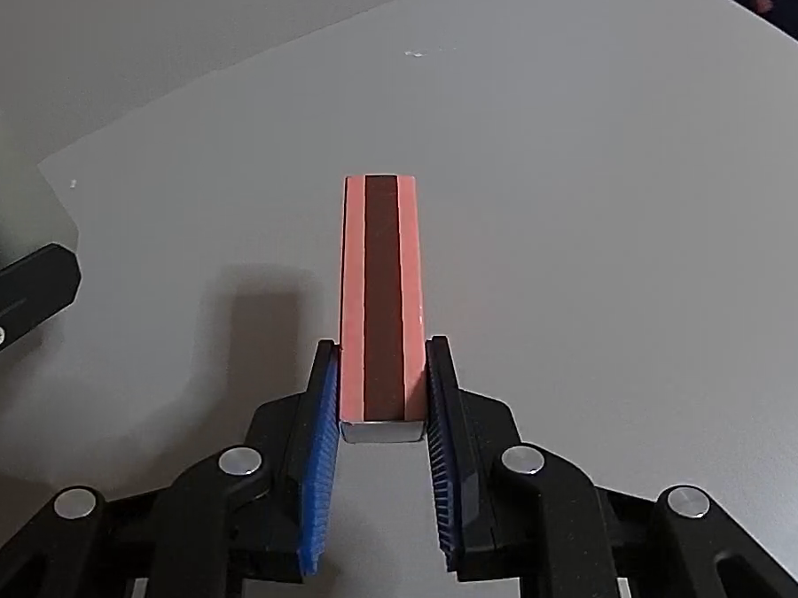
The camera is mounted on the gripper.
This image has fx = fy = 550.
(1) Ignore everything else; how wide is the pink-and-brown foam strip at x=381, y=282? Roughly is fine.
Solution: 2 centimeters
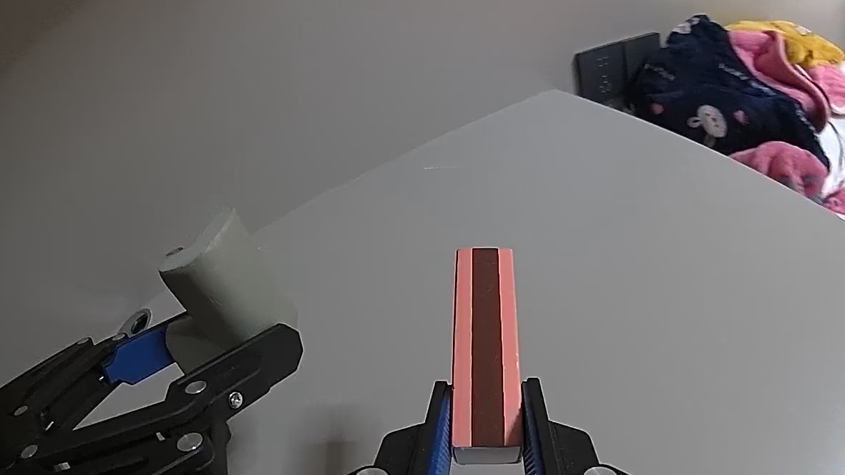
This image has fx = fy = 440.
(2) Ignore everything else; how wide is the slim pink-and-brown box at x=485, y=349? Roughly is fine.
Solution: 2 centimeters
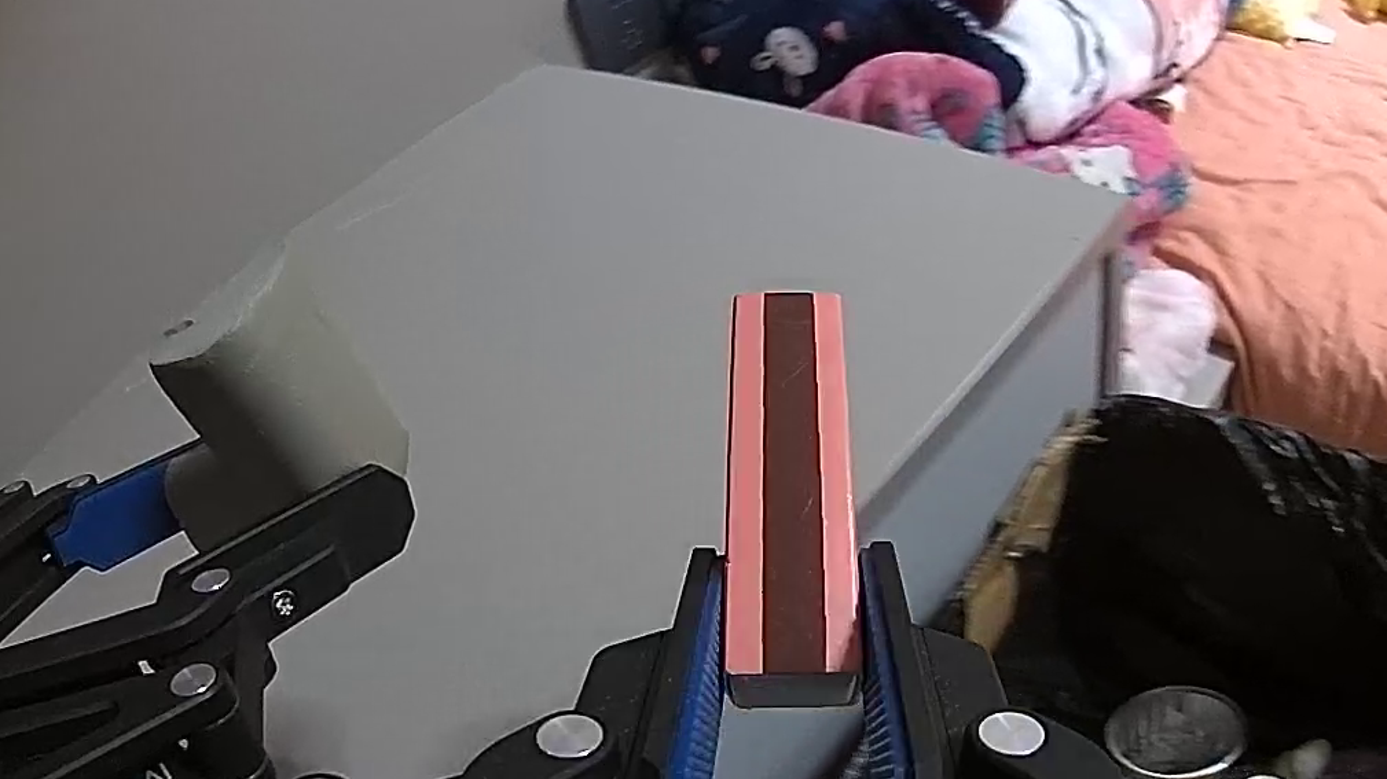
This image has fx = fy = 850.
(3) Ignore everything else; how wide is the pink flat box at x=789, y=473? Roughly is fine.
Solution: 2 centimeters
